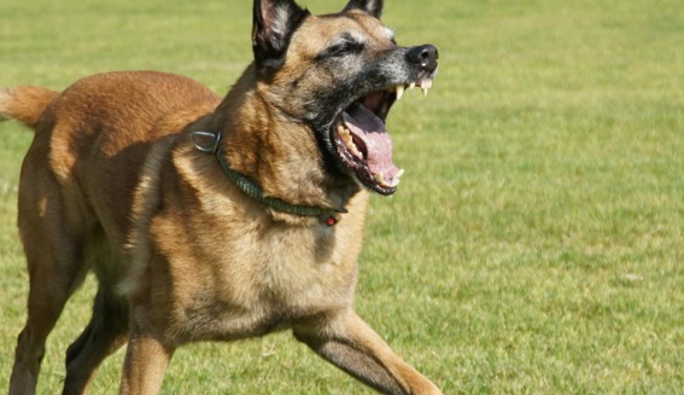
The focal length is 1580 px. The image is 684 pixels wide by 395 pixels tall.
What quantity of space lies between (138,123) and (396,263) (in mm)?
2745

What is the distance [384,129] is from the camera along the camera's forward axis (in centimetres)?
465

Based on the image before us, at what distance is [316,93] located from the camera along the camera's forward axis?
452 centimetres

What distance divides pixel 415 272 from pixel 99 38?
11207 millimetres

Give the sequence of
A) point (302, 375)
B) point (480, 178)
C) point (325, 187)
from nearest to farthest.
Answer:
point (325, 187), point (302, 375), point (480, 178)

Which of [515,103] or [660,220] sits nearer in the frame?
[660,220]

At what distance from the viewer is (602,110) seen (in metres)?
11.9

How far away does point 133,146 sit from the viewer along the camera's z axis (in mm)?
5005

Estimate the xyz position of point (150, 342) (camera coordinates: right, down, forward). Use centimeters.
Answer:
(-55, 42, 454)

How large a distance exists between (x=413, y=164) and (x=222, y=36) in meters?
7.76

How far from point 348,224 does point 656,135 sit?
649 centimetres

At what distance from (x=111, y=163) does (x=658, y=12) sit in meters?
14.4

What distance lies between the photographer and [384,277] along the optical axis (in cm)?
739

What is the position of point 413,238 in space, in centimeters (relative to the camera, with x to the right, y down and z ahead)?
(37, 21, 819)

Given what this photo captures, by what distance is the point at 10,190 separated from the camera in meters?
9.74

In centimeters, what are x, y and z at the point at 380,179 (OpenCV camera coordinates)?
(11, -5, 437)

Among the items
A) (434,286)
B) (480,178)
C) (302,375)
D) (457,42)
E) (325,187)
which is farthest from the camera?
(457,42)

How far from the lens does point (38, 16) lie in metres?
20.9

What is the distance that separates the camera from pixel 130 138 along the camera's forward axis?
16.6 ft

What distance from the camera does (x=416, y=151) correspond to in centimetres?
1061

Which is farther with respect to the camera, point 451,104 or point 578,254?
point 451,104

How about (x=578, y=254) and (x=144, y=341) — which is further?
(x=578, y=254)

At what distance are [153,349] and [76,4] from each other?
18.2 metres
